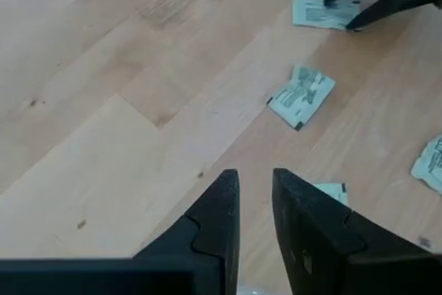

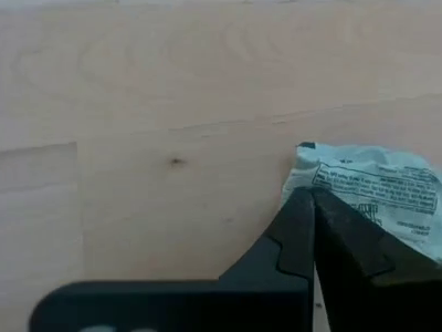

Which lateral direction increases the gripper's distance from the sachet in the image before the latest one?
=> Left.
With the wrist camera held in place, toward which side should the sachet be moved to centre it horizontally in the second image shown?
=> Left.
